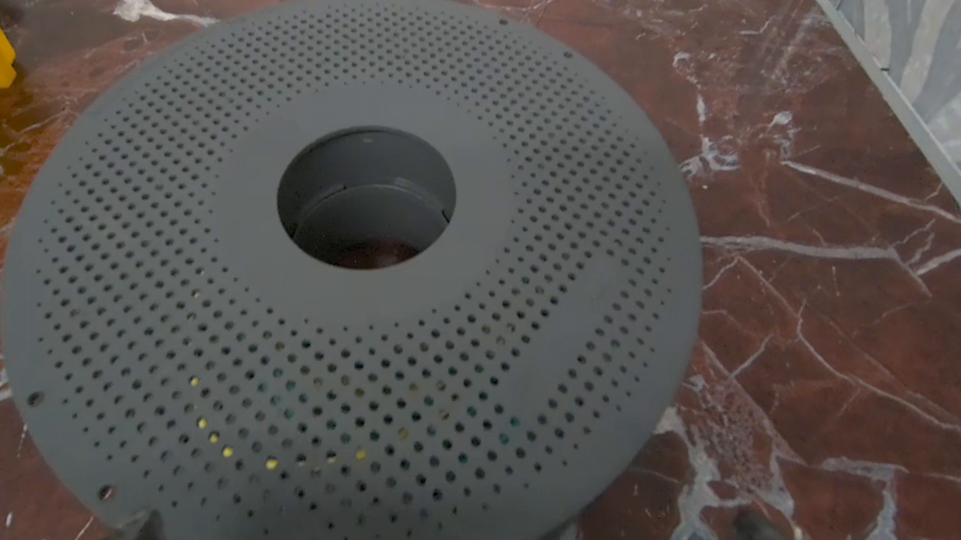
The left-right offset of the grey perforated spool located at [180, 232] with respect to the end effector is 0.07 m left.
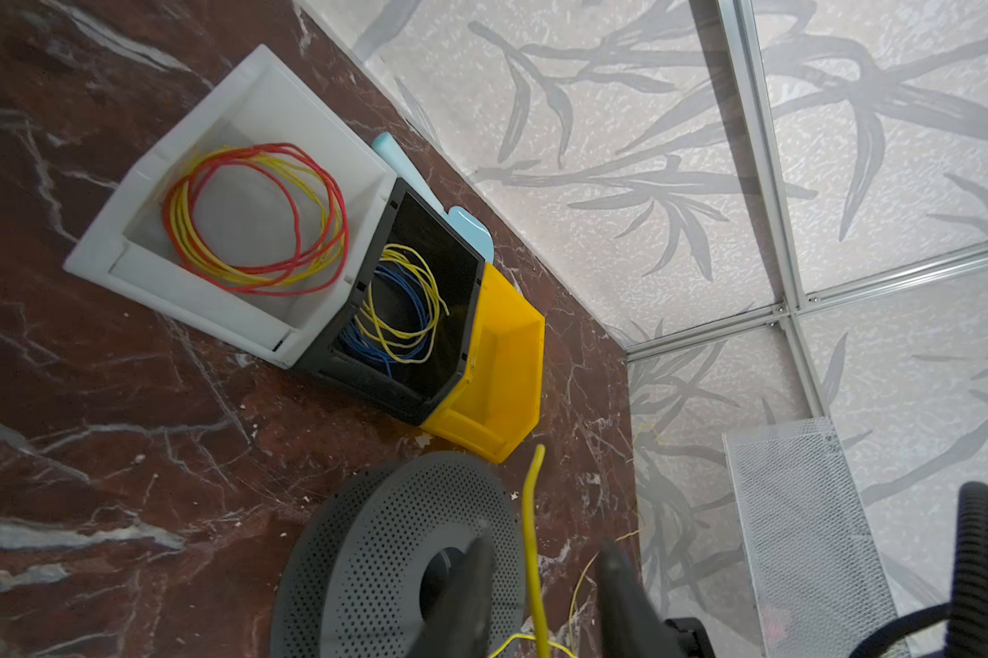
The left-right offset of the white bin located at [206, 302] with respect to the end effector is 0.21 m left.
